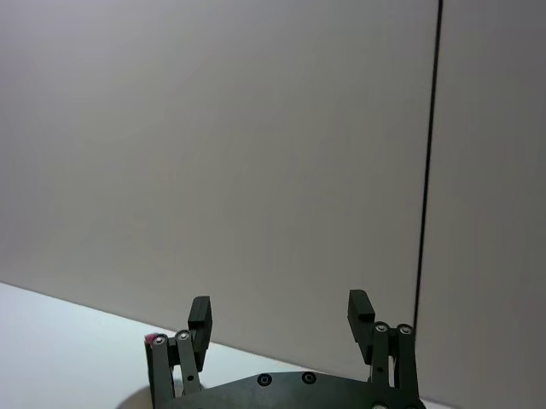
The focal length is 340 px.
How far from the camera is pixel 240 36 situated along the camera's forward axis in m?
0.41

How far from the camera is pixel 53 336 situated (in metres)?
0.55

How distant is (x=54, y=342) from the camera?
0.53m

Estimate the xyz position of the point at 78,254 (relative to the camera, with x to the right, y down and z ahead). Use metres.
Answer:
(-0.368, 0.094, 0.636)

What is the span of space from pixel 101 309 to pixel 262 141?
47.4cm

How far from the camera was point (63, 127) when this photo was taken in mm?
574

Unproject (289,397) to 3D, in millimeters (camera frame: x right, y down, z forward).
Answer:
(6, 58, 100)

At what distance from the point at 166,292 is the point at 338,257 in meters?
0.31

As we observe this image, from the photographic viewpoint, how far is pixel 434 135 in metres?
0.35

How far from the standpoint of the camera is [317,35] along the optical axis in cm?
37.7

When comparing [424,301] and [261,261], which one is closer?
[424,301]

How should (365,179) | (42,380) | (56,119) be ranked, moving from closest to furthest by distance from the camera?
(365,179)
(42,380)
(56,119)

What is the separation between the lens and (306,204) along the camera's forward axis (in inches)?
16.87

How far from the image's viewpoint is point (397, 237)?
390mm

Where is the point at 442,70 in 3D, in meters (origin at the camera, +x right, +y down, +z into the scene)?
(0.171, -0.135, 0.332)

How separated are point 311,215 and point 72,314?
495 millimetres

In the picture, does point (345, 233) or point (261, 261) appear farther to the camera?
point (261, 261)

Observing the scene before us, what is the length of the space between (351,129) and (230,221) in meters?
0.21

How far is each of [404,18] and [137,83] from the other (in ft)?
1.20

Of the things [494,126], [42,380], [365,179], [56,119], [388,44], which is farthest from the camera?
[56,119]

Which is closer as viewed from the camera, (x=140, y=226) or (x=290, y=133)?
(x=290, y=133)

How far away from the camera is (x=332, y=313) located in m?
0.45

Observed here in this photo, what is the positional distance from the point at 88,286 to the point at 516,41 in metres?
0.74
